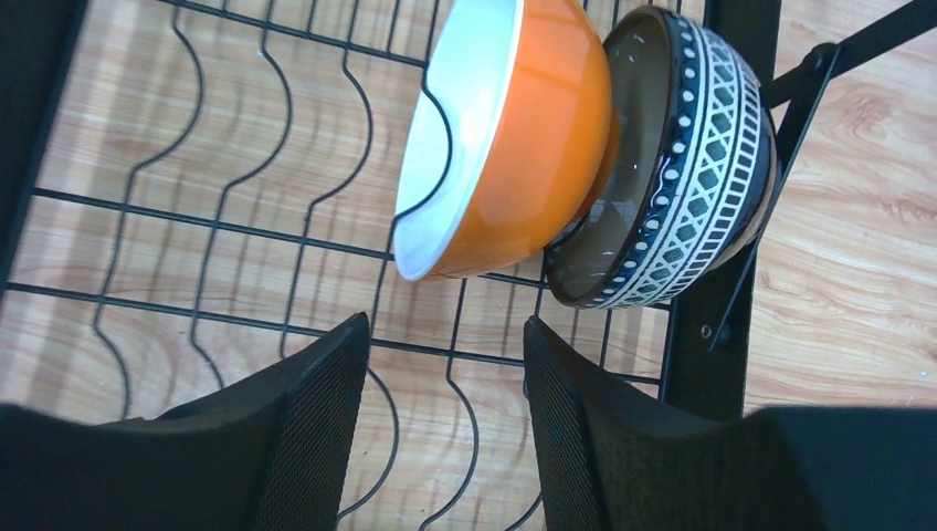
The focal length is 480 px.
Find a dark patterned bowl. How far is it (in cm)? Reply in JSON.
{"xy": [674, 216], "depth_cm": 13.5}
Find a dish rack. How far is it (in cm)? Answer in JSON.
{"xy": [701, 384], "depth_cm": 20.0}
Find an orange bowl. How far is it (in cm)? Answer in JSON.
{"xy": [518, 85], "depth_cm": 11.8}
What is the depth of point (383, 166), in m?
0.23
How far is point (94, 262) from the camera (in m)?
0.20
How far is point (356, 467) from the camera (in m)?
0.22
